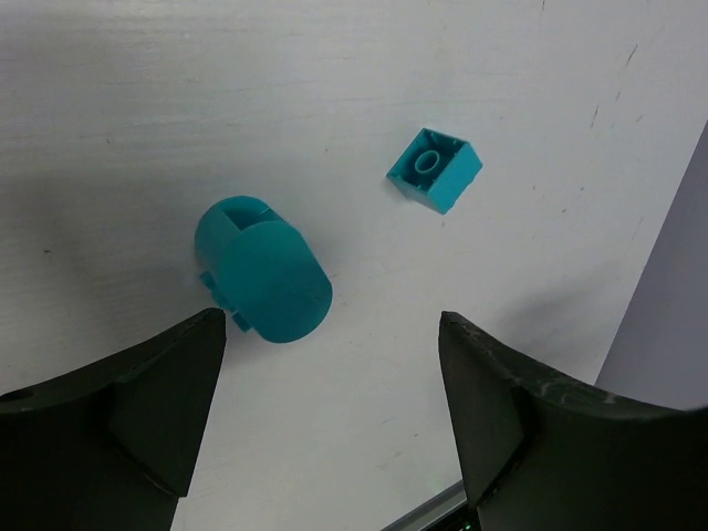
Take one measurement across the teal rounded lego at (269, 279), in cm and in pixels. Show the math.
Physical span ≈ 6.8 cm
Endpoints: (206, 214), (315, 327)
Apparent span = √((315 - 206)² + (327 - 214)²) = 157 px
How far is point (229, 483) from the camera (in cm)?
26.5
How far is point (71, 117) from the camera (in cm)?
14.1
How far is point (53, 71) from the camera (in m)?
0.133
